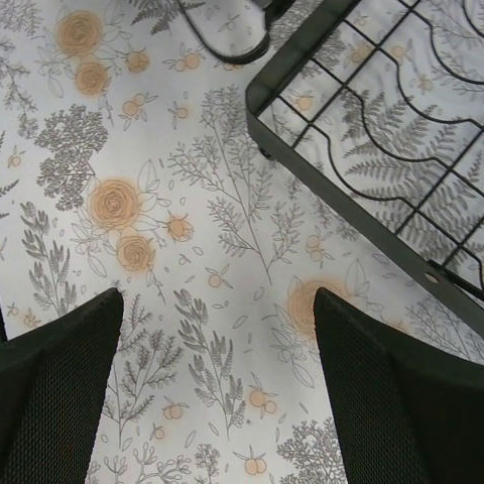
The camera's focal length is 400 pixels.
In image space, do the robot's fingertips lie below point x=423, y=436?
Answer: Nope
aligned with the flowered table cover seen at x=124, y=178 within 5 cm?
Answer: Nope
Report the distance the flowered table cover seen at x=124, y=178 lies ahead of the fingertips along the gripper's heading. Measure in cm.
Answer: Approx. 15.5 cm
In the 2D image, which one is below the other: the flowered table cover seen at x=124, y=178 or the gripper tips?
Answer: The gripper tips
